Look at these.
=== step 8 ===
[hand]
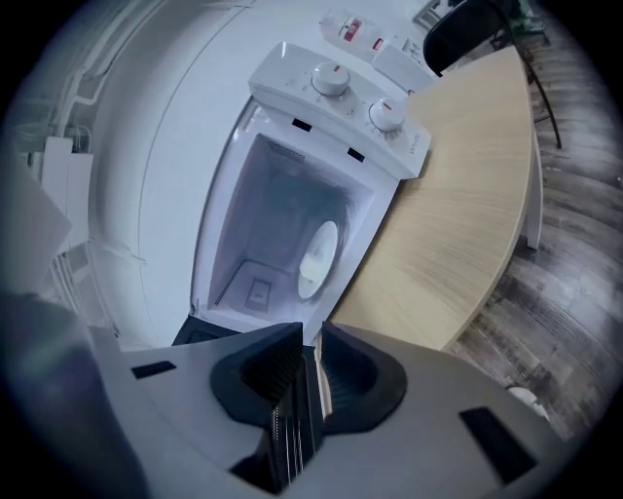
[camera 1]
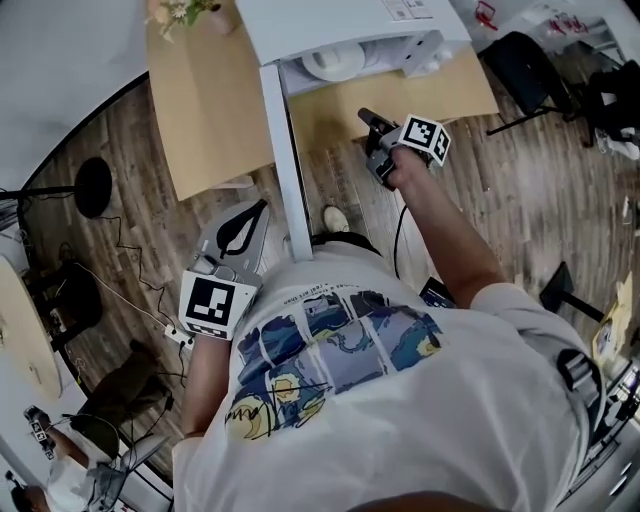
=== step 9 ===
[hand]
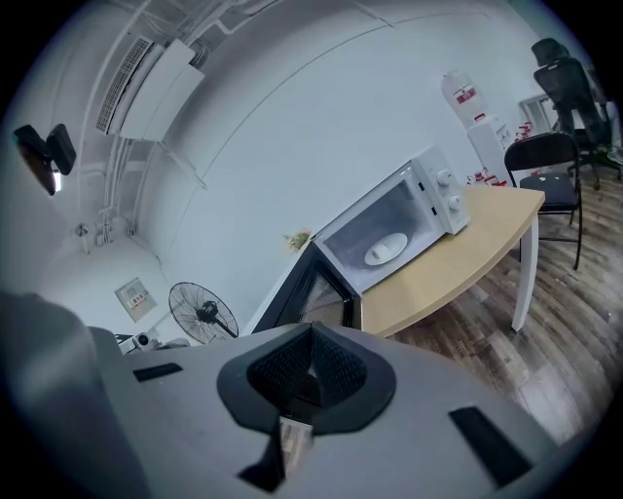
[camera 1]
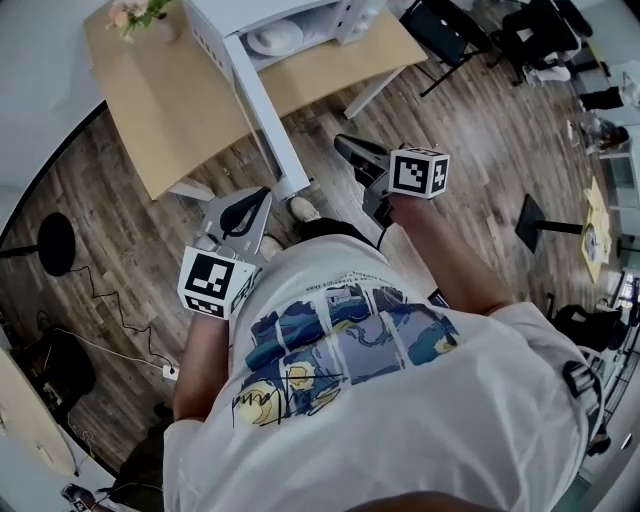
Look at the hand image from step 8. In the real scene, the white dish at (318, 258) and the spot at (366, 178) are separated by 152 mm, point to point.
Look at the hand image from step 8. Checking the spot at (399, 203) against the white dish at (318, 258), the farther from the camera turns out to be the white dish at (318, 258).
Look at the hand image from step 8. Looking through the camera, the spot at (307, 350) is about 239 mm away.
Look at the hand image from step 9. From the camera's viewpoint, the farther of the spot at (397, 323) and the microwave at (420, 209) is the microwave at (420, 209).
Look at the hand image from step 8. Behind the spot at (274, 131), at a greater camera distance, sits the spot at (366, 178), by 38 mm.
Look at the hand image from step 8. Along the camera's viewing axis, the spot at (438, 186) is 139 mm out.
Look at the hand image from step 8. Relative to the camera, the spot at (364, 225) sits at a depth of 206 mm.
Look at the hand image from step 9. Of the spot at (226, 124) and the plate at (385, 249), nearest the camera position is the plate at (385, 249).
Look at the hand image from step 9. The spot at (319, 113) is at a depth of 904 mm.
